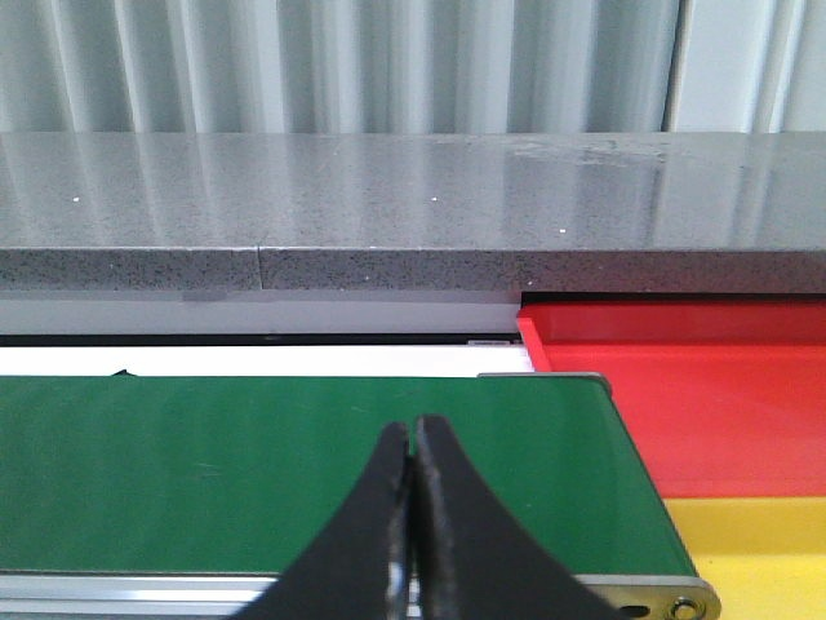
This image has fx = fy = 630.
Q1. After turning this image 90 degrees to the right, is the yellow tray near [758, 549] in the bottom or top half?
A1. bottom

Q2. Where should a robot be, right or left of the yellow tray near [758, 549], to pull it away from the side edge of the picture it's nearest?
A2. left

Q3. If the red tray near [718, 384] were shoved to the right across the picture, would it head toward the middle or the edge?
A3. the edge

